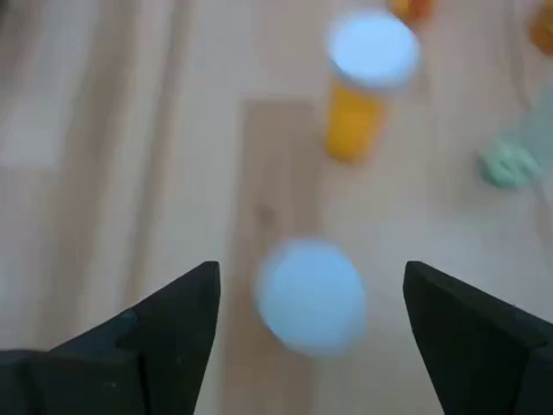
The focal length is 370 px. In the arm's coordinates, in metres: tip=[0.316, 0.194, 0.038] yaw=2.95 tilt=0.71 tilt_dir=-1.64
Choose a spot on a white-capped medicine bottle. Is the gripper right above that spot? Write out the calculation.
White-capped medicine bottle: pixel (310, 295)
Where the gripper would land: (305, 272)
Error right in the picture: about 0.002 m
Error up in the picture: about -0.008 m
Picture right, in the arm's axes = (cos(yaw), sin(yaw)) = (cos(2.95), sin(2.95)) = (-0.982, 0.190)
Picture up, in the arm's axes = (-sin(yaw), cos(yaw)) = (-0.190, -0.982)
Move = error right * picture right + error up * picture up = 0.002 * (-0.982, 0.190) + (-0.008) * (-0.190, -0.982) = (0.000, 0.008) m
Target = tip + move = (0.316, 0.194) + (0.000, 0.008) = (0.316, 0.202) m
Length of the move = sqrt(0.000^2 + 0.008^2) = 0.008 m
Lined up (within 0.02 m)? 0.008 < 0.02, so yes
